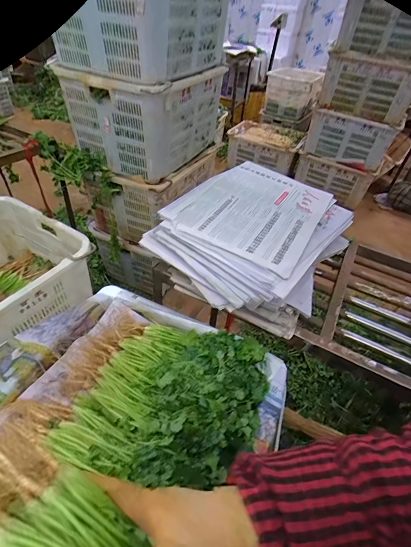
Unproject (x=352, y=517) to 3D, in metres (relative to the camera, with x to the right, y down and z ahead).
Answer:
(0.118, 0.197, 0.238)

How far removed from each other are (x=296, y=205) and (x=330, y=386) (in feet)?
3.333

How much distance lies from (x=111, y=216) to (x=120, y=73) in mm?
631

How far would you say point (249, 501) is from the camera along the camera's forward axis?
242 mm

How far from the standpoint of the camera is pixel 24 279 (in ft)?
3.552

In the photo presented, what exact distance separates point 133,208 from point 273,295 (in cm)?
102.1

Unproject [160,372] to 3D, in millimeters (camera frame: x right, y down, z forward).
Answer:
(-77, 171, 506)

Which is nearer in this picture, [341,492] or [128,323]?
[341,492]

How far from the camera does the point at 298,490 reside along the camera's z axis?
0.249 meters

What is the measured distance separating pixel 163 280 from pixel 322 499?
1.887ft

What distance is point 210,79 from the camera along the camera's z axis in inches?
52.63

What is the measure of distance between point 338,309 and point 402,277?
32.2 centimetres

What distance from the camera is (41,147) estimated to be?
127.3cm

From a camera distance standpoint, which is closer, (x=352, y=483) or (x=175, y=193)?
(x=352, y=483)

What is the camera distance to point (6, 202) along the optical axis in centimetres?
103.4

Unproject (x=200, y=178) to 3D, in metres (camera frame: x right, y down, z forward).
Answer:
(-0.027, -0.504, 1.557)

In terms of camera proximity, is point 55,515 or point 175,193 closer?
point 55,515

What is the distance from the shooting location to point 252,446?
0.463 metres

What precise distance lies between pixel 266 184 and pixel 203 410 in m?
0.647

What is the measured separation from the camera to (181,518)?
0.237 m

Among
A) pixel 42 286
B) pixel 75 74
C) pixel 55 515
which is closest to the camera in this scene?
pixel 55 515

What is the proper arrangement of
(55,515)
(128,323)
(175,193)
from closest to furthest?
(55,515)
(128,323)
(175,193)

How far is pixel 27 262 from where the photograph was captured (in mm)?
1144
